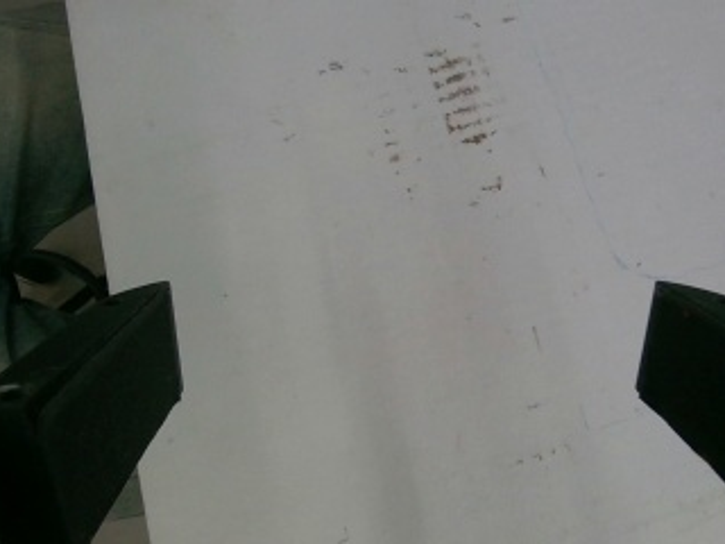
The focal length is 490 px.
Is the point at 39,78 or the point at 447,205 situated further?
the point at 39,78

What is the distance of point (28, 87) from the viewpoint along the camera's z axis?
0.419 meters

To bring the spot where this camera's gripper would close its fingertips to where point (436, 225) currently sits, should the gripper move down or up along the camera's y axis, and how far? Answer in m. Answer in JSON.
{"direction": "up", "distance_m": 0.035}

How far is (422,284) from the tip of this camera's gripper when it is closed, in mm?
188

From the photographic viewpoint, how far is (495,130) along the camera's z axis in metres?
0.321

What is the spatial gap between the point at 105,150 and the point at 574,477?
0.342 meters

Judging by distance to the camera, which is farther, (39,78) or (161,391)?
(39,78)

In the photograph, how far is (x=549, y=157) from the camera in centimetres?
31.9

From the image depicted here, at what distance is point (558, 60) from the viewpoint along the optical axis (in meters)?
0.334

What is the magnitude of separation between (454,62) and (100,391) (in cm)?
32.0

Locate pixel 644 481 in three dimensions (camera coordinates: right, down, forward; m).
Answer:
(0.163, 0.121, 0.282)

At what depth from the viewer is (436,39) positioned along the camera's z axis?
332 millimetres

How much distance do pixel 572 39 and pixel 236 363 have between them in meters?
0.310

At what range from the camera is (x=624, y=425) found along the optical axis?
28.8cm

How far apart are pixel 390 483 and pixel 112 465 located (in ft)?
0.752

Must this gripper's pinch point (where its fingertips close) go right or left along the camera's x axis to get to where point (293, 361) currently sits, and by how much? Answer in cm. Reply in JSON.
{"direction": "left", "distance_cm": 4.9}

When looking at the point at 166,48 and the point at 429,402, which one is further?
the point at 166,48

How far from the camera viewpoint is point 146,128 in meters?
0.309

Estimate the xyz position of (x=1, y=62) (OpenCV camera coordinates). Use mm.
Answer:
(-304, -177, 412)

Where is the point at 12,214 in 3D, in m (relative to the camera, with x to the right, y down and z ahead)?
(-0.327, -0.054, 0.458)

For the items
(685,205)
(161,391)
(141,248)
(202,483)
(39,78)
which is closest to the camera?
(161,391)

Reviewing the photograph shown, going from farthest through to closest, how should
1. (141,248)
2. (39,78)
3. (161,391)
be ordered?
(39,78), (141,248), (161,391)

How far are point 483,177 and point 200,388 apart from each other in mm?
214

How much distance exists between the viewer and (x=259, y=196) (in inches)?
11.97

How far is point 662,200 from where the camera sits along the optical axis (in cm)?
31.8

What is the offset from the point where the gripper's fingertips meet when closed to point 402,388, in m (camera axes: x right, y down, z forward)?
(0.014, 0.061, 0.173)

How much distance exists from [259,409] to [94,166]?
180 millimetres
